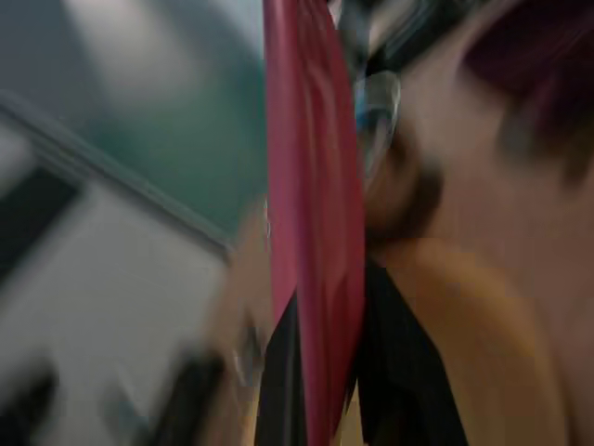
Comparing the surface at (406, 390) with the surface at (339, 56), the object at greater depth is the surface at (339, 56).
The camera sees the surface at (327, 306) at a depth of 6.4 cm.
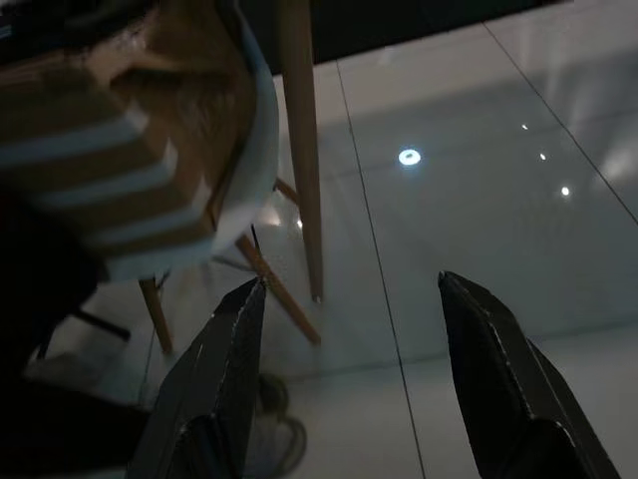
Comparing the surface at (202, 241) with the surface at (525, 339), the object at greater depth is the surface at (202, 241).
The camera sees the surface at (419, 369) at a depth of 74.8 cm.
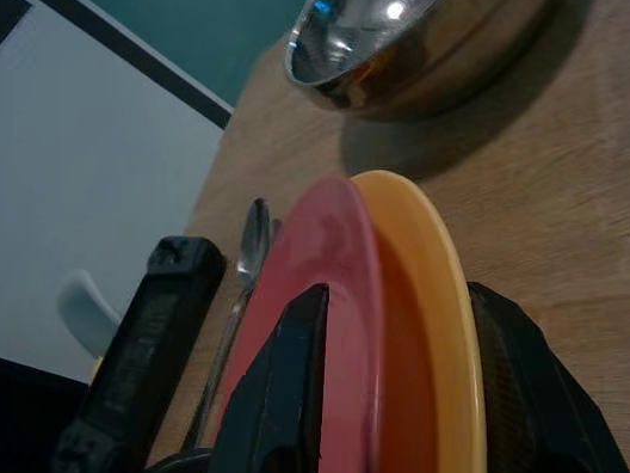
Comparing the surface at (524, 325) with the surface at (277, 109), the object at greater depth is the surface at (277, 109).
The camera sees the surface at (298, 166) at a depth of 39.1 cm.
